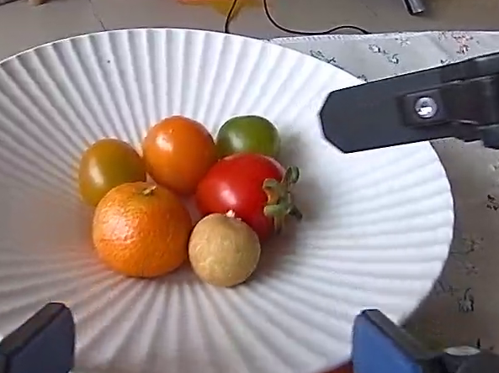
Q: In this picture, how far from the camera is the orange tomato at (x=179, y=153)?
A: 24.5cm
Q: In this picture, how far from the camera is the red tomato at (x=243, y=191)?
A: 22.9cm
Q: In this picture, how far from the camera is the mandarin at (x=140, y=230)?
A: 21.2cm
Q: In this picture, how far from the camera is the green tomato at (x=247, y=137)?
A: 25.8cm
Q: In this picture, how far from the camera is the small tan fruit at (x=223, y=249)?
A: 21.0cm
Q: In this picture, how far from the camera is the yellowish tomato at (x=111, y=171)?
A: 24.2cm
